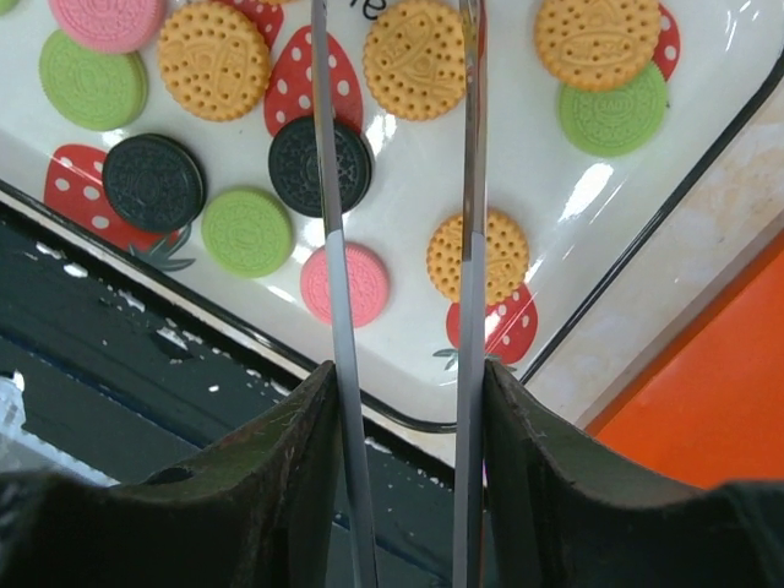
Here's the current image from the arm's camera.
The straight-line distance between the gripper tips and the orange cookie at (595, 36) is 15.6 centimeters.
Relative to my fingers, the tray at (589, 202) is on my right.
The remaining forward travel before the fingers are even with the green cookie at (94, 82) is 14.4 centimeters.
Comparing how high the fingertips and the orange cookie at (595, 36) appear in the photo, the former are lower.
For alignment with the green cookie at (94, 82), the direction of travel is left.
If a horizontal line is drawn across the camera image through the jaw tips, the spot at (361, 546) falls below it.
